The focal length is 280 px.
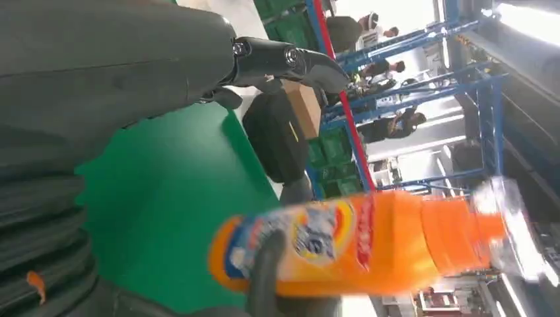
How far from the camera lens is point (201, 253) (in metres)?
0.509

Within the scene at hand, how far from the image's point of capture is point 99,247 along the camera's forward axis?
34.0 cm

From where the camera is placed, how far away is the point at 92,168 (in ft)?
1.176

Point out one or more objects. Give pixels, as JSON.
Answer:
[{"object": "held orange bottle", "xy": [370, 241]}]
